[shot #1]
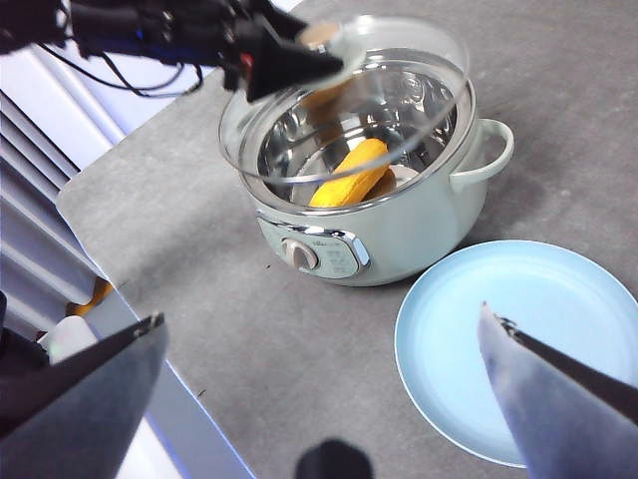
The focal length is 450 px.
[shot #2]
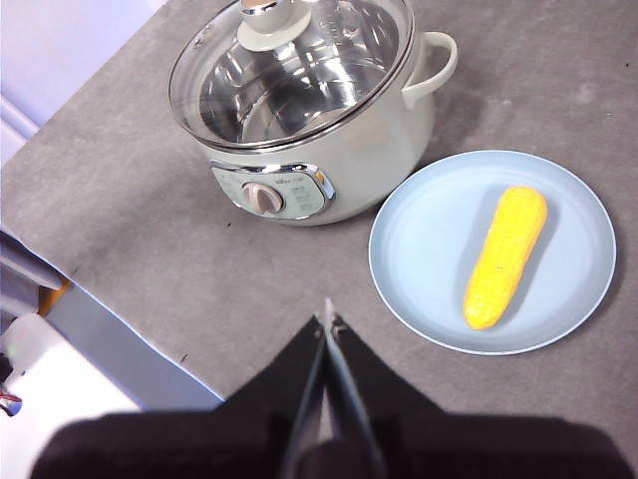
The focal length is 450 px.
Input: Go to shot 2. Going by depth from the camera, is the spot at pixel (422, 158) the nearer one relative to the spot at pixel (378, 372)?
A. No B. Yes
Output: A. No
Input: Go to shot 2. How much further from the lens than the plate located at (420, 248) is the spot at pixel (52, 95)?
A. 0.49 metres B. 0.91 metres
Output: B. 0.91 metres
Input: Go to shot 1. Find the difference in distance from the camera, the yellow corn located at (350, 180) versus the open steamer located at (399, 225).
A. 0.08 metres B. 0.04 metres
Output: A. 0.08 metres
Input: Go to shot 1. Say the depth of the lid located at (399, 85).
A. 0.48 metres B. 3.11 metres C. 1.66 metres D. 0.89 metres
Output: A. 0.48 metres
